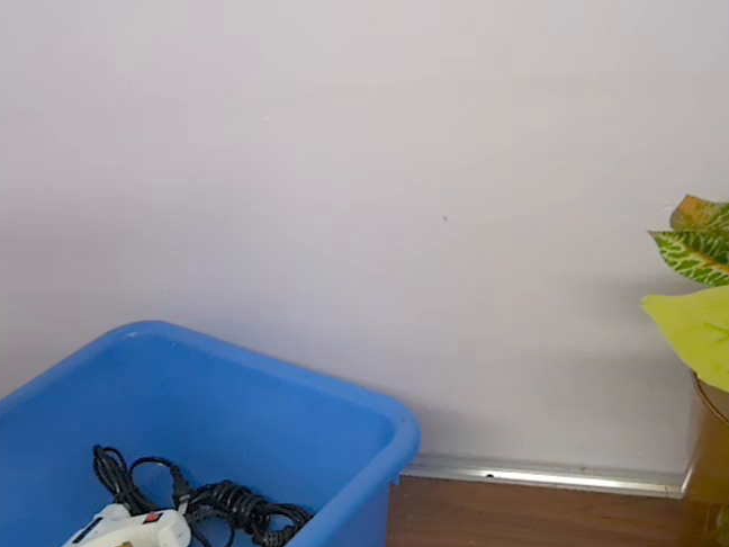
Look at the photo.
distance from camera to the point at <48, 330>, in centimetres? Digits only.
68.4
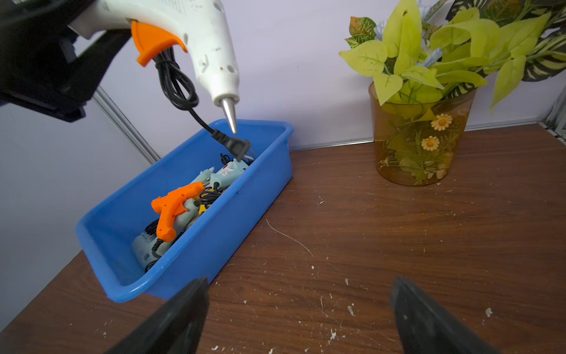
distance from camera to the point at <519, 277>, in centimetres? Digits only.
25.1
